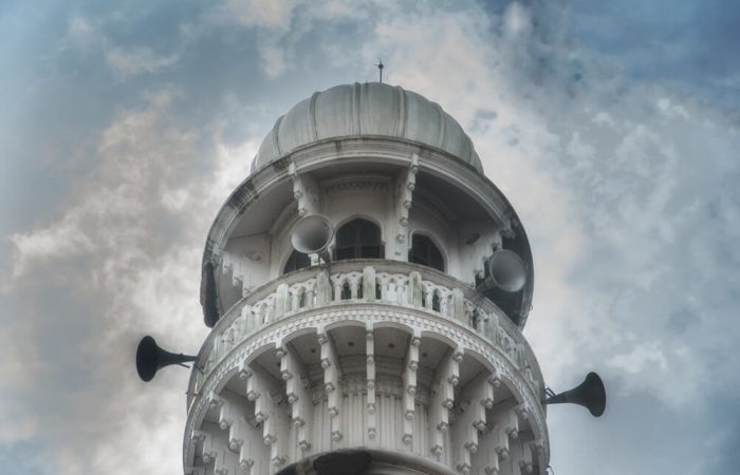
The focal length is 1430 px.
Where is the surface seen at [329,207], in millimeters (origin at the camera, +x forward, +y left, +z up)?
(27641, 785, 581)

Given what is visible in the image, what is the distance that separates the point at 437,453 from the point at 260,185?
6.67 metres

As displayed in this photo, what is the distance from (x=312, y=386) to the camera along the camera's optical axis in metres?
25.1

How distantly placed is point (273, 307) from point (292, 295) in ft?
1.33

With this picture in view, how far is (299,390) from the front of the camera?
80.5ft

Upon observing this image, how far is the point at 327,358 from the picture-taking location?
79.6 feet

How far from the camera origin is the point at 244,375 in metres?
24.7

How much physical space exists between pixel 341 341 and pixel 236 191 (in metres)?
4.48

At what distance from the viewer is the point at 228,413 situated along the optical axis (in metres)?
24.8

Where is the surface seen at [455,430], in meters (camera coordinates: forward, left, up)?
(24.84, -1.48, -3.35)

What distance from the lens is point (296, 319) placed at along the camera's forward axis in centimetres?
2469

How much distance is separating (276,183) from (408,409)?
573 centimetres

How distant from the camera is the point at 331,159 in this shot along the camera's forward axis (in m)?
27.1

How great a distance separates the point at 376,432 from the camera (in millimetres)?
23906

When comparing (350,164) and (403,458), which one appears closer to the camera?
(403,458)

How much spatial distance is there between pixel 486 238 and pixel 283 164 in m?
4.17

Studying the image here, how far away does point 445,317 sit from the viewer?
24766 millimetres

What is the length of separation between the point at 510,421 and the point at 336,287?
381 cm

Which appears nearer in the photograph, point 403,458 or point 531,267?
point 403,458

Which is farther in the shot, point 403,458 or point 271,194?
point 271,194

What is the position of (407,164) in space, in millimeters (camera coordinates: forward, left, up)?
(27031, -708, 1387)
